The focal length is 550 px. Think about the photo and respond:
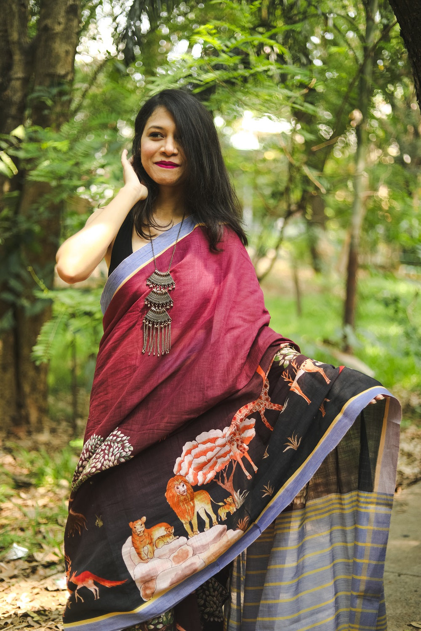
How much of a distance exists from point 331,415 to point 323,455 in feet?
0.38

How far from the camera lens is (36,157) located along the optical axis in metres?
3.13

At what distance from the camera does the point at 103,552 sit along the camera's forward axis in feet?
5.20

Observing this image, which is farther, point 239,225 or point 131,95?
point 131,95

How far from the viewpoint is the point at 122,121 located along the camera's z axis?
371 cm

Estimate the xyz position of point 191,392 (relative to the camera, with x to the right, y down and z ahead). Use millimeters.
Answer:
(-57, 230, 1632)

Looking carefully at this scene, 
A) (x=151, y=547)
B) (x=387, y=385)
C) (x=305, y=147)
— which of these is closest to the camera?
(x=151, y=547)

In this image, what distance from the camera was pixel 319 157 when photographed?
13.3ft

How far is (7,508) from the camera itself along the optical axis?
295 cm

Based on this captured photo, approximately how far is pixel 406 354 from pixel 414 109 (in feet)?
7.18

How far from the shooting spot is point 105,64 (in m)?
3.39

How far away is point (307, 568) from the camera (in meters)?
1.66

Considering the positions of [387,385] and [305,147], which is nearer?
[305,147]

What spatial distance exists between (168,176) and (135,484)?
3.26 ft

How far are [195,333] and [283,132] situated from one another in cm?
230

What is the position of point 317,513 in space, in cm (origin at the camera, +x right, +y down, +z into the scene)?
(33, 61, 169)

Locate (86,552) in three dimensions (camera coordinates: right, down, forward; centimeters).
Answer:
(-37, 70, 162)

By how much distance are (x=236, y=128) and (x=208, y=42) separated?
206 centimetres

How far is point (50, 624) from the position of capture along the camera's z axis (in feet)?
6.92

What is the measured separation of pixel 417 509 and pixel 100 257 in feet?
7.80

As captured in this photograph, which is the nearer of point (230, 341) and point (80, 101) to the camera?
point (230, 341)

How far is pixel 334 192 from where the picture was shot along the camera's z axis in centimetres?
412

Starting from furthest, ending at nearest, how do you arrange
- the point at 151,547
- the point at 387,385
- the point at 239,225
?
the point at 387,385 > the point at 239,225 > the point at 151,547
